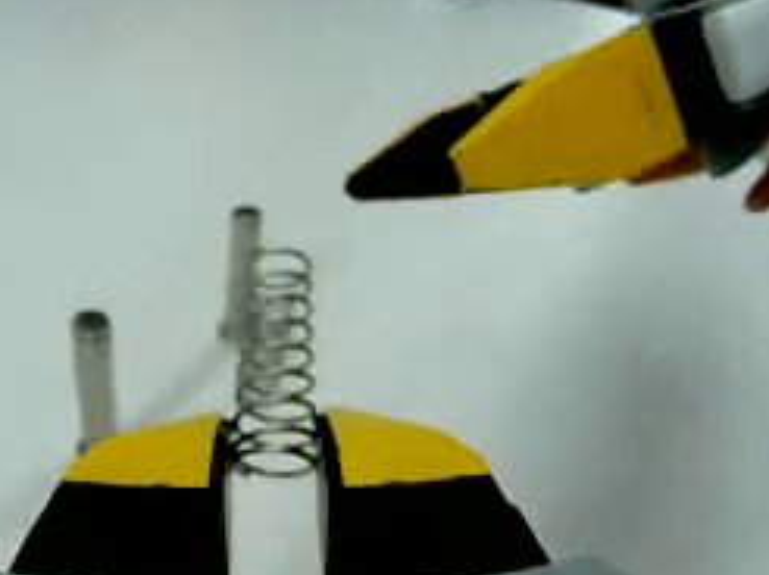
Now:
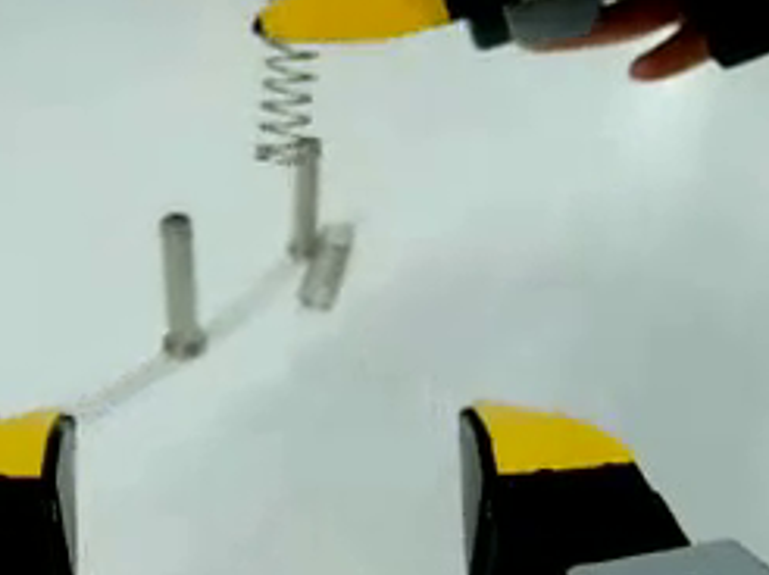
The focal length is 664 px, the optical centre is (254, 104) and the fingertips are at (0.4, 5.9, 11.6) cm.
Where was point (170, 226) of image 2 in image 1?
[84, 326]
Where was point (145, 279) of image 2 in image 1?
[56, 374]
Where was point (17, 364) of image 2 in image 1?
out of view
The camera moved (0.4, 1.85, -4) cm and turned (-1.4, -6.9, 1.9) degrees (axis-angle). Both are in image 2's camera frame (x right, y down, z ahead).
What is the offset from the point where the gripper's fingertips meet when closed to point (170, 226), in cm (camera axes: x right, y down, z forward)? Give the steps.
Same point in image 1: (84, 326)
Lens distortion: too large to triangulate
Estimated depth ≈ 22.4 cm
Right of the camera = (x - centre x) × depth / focal length = (170 - 254) × 22.4 / 664 = -2.8 cm
Down from the camera = (y - centre y) × depth / focal length = (226 - 104) × 22.4 / 664 = 4.1 cm
Offset = (right, down, depth) - fingertips = (-2.8, 4.1, 22.4) - (0.4, 5.9, 11.6) = (-3.2, -1.8, 10.8) cm
Between the fingers? no
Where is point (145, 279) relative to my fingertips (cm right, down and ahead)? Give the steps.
Same point in image 1: (56, 374)
Lens distortion: too large to triangulate
Estimated depth ≈ 29.0 cm
Right of the camera ≈ -5.0 cm
Down from the camera ≈ 7.9 cm
Offset = (right, down, depth) - fingertips = (-5.0, 7.9, 29.0) - (0.4, 5.9, 11.6) = (-5.4, 2.0, 17.4) cm
Between the fingers? no
